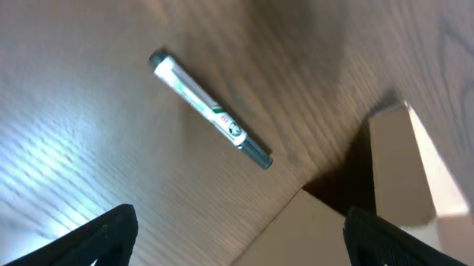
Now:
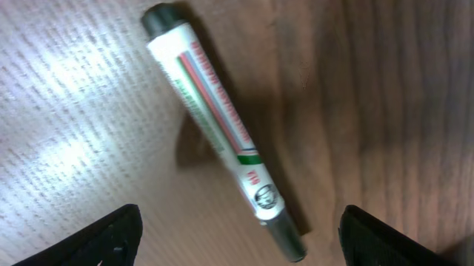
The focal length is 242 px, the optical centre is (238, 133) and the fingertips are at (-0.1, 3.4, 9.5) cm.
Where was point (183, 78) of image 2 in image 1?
[175, 79]
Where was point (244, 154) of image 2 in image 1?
[215, 107]
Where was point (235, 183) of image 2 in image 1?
[216, 128]
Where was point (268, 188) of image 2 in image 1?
[234, 124]
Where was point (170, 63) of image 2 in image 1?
[167, 74]
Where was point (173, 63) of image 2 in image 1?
[169, 73]
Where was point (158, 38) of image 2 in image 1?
[158, 65]
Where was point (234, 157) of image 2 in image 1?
[211, 111]
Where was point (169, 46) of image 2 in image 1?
[165, 66]
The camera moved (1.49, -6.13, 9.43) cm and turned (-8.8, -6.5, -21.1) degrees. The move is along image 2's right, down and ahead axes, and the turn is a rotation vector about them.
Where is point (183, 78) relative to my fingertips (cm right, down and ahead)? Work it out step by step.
In image 1: (175, 79)
Lens distortion: small
With the camera's turn undone = (175, 79) rotated by (8.8, 6.5, 21.1) degrees = (232, 25)
Shift in y = 25 − 78 = -53 px
Pixels from centre = 25 − 133 = -108 px
Depth = (focal length × move down − pixels from centre × move ahead) ÷ shift = (242 × (-6.13) − (-108) × 9.43) ÷ (-53) = (-1483.46 − (-1018.44)) ÷ (-53) = -465.02 ÷ (-53) = 8.8 cm
Right of the camera = (x − centre x) × depth ÷ focal length = (183 − 238) × 8.8 ÷ 242 = -2.0 cm
Down from the camera = (y − centre y) × depth ÷ focal length = (78 − 133) × 8.8 ÷ 242 = -2.0 cm
Offset = (right, down, depth) − fingertips = (-2.0, -2.0, 8.8) − (-0.1, 3.4, 9.5) = (-1.9, -5.4, -0.7) cm
Between the fingers? no
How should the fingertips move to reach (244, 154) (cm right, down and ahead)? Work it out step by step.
In image 1: (215, 107)
Lens distortion: small
With the camera's turn undone = (215, 107) rotated by (8.8, 6.5, 21.1) degrees = (260, 68)
Shift in y = 68 − 154 = -86 px
Pixels from centre = 68 − 133 = -65 px
Depth = (focal length × move down − pixels from centre × move ahead) ÷ shift = (242 × (-6.13) − (-65) × 9.43) ÷ (-86) = (-1483.46 − (-612.95)) ÷ (-86) = -870.51 ÷ (-86) = 10.1 cm
Right of the camera = (x − centre x) × depth ÷ focal length = (244 − 238) × 10.1 ÷ 242 = 0.3 cm
Down from the camera = (y − centre y) × depth ÷ focal length = (154 − 133) × 10.1 ÷ 242 = 0.9 cm
Offset = (right, down, depth) − fingertips = (0.3, 0.9, 10.1) − (-0.1, 3.4, 9.5) = (0.4, -2.5, 0.6) cm
Between the fingers? no
